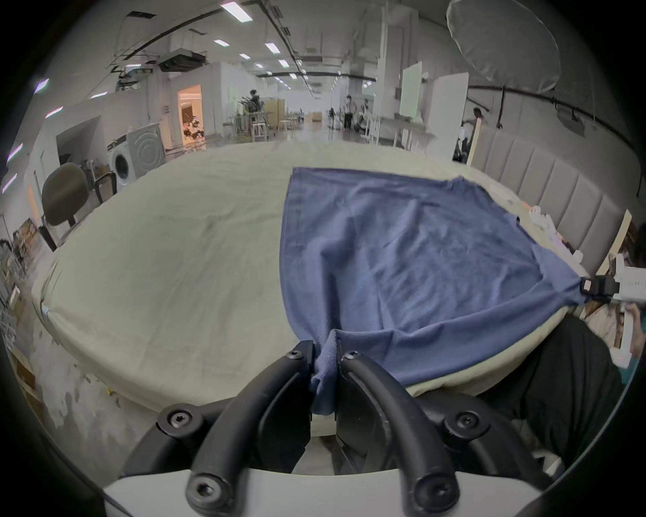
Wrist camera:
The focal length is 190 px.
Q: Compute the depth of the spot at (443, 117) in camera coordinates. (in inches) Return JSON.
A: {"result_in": 85.4}
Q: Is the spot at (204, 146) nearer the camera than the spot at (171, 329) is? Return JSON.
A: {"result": false}
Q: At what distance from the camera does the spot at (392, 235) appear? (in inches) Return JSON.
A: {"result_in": 9.6}
